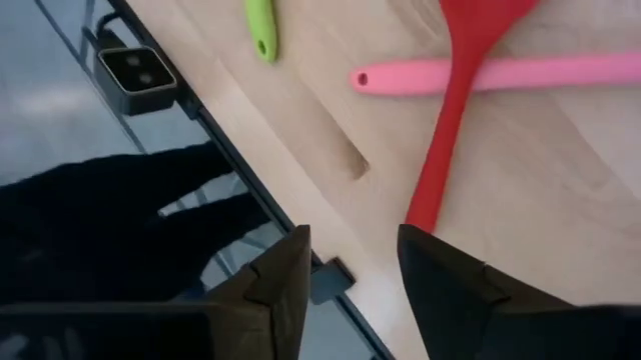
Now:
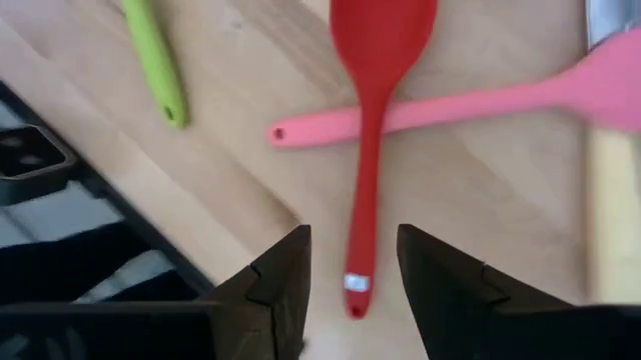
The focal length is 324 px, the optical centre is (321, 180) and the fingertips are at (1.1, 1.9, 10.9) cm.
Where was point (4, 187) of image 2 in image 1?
[125, 100]
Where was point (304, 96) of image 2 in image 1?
[395, 41]
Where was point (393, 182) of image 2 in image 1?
[474, 142]
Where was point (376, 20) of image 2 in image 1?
out of view
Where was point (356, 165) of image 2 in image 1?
[435, 121]
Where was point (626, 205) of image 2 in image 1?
out of view
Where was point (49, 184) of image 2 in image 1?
[159, 102]
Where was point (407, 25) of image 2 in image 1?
out of view
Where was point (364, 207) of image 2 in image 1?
[435, 163]
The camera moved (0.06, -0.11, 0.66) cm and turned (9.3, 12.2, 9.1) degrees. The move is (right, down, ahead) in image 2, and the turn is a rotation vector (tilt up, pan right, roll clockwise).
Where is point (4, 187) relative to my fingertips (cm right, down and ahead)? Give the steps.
Same point in image 1: (125, 100)
Lens distortion: small, but the parallax is too slight for a reliable depth
Depth by eye ≈ 19.9 cm
Right of the camera ≈ -19.7 cm
Down from the camera ≈ 0.4 cm
From the fingertips = (right, down, depth) - fingertips = (-19.7, 0.4, 19.9) - (1.1, 1.9, 10.9) = (-20.8, -1.5, 9.0) cm
If I closed now, would that point be between the fingertips? no
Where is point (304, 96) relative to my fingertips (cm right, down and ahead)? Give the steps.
Same point in image 1: (395, 41)
Lens distortion: small
With the camera's turn undone = (395, 41) rotated by (-9.3, -12.2, -9.1) degrees = (306, 98)
Disparity in x = 306 - 304 = 2 px, too small to triangulate
Depth by eye ≈ 16.9 cm
Right of the camera = (x - centre x) * depth / focal length = (304 - 321) * 16.9 / 324 = -0.9 cm
Down from the camera = (y - centre y) * depth / focal length = (96 - 180) * 16.9 / 324 = -4.4 cm
From the fingertips = (right, down, depth) - fingertips = (-0.9, -4.4, 16.9) - (1.1, 1.9, 10.9) = (-2.0, -6.3, 6.0) cm
If I closed now, would that point be between the fingertips? no
